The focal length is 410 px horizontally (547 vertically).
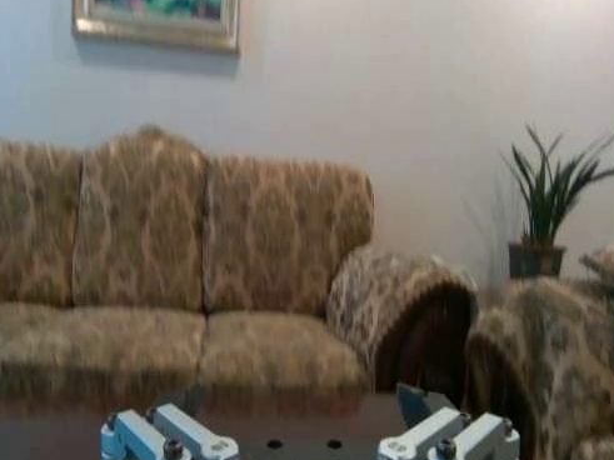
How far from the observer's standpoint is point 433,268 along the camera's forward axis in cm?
126.8

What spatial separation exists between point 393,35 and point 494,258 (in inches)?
42.09

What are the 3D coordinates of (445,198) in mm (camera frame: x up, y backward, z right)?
(126, -2274, 740)

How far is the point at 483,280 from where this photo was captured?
7.623 ft

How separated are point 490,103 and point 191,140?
5.248 ft

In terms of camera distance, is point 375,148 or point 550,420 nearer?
point 550,420

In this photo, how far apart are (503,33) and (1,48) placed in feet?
8.268

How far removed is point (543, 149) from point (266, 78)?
1542 millimetres

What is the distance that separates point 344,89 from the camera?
214.3 centimetres

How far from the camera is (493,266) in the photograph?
7.712 ft

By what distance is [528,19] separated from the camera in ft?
7.668

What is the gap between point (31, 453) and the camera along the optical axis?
20.31 inches

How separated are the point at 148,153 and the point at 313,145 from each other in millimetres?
819

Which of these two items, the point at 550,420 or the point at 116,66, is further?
the point at 116,66

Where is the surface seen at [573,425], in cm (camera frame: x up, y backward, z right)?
(-32.8, -93.4, 59.0)

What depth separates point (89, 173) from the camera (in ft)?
5.444

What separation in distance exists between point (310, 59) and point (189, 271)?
102.6cm

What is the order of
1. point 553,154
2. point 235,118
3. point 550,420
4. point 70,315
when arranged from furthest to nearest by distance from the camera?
point 553,154
point 235,118
point 70,315
point 550,420

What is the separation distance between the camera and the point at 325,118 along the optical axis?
6.978ft

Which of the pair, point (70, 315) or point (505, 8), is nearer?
point (70, 315)

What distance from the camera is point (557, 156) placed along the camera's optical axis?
240.8 cm

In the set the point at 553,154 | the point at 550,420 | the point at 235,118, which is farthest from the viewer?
the point at 553,154

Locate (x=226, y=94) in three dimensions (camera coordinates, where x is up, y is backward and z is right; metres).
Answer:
(0.504, -2.026, -0.404)
